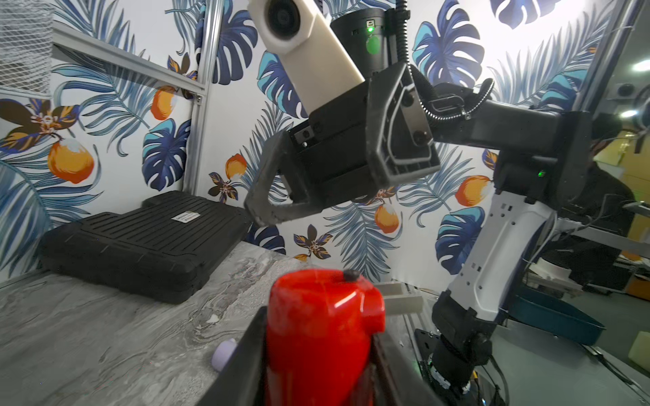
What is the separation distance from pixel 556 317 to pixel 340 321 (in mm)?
907

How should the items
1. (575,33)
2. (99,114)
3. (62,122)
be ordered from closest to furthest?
(62,122), (99,114), (575,33)

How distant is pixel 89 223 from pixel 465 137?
0.656m

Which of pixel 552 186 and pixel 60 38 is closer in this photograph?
pixel 552 186

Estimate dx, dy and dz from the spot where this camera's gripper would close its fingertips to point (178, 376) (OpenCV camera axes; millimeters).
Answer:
(-196, 189, 219)

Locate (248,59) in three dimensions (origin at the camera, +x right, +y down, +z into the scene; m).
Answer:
(-0.212, -0.371, 0.678)

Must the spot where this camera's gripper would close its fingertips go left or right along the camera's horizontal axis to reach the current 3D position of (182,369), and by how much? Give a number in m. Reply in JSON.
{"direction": "left", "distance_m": 0.196}

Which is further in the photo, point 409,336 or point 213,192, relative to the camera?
point 213,192

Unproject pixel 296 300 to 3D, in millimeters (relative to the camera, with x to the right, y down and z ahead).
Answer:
(-7, 31, 69)

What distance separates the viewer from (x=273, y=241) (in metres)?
0.764

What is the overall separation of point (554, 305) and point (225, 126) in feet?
3.752

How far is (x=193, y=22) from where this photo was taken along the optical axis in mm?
631

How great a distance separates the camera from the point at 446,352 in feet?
1.304

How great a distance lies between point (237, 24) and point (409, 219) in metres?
0.744

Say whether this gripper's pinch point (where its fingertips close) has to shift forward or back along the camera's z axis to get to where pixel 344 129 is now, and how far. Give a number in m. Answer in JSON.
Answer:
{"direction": "forward", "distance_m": 0.076}

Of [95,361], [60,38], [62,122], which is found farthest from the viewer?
[62,122]

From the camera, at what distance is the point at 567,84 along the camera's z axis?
1.805ft

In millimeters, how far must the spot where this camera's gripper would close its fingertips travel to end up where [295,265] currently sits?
577

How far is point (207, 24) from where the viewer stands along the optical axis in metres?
0.659

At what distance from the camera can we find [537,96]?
565 mm

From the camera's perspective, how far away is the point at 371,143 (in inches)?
4.65

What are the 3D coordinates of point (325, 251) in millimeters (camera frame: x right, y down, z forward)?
(18, 183, 739)

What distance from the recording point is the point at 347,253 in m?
0.729

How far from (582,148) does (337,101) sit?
361 mm

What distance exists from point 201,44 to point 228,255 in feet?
1.919

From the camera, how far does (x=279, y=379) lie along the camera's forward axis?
67 millimetres

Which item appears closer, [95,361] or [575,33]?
[95,361]
